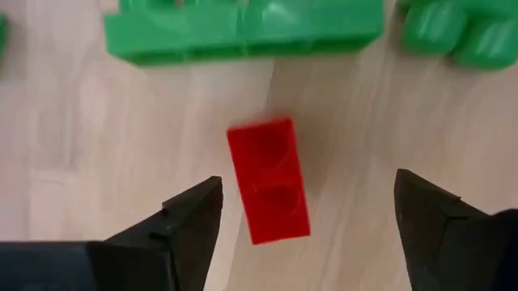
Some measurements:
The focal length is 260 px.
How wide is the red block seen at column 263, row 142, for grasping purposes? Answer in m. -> ~0.033m.
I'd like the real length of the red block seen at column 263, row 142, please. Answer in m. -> ~0.064m.
